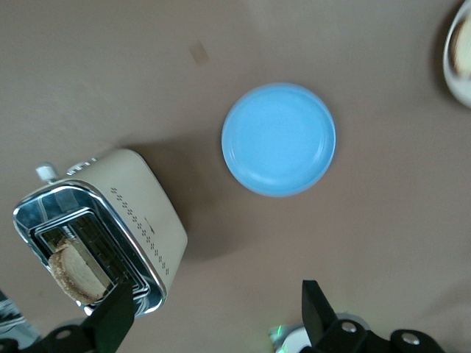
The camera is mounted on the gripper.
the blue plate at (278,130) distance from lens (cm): 51
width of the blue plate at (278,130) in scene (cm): 20
